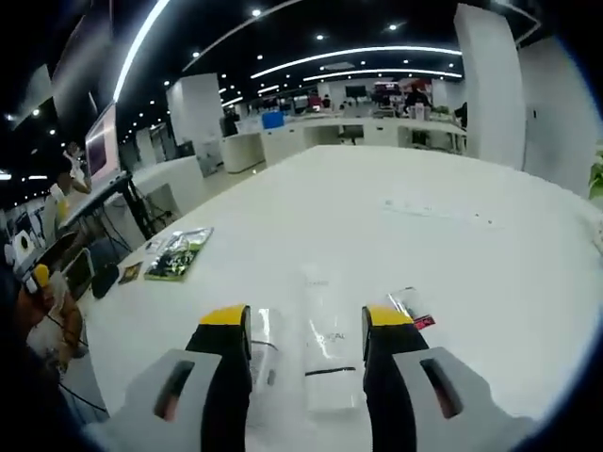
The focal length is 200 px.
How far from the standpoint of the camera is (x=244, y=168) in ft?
11.460

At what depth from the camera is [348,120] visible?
2.275 meters

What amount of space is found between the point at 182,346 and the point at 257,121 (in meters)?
3.178

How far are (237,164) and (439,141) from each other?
3.960 m

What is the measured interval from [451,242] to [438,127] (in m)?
2.253

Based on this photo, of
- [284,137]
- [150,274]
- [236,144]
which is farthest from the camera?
[236,144]

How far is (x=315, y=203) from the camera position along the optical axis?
0.433 metres

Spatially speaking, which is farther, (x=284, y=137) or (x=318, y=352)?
(x=284, y=137)

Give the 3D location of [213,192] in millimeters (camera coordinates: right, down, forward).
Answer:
(-1369, -425, 2722)

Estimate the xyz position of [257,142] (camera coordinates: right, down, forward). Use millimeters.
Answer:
(-921, -1510, 3553)

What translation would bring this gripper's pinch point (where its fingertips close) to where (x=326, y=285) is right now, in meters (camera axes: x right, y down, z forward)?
(0.015, 0.026, 0.113)

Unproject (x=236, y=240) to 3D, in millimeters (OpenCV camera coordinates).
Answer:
(-127, 36, 354)

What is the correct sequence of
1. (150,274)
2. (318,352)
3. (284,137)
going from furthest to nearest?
(284,137), (150,274), (318,352)

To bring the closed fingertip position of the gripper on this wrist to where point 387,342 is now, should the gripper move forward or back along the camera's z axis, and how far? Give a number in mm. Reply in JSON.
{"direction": "back", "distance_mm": 58}

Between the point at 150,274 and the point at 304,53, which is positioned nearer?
the point at 150,274

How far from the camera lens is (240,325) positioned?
82mm

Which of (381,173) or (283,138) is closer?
(381,173)

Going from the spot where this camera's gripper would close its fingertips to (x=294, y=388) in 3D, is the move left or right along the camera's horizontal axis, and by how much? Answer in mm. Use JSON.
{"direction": "left", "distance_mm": 22}

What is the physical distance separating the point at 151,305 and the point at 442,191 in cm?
64.7

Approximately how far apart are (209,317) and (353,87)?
5561 mm

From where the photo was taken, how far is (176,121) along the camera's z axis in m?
3.565

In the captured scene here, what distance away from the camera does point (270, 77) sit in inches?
185.49

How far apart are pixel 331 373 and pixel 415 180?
0.501 metres

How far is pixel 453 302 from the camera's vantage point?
0.573 feet

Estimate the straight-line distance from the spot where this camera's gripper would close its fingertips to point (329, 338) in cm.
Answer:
8.3

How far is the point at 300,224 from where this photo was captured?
0.372m

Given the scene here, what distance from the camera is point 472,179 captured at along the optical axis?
453mm
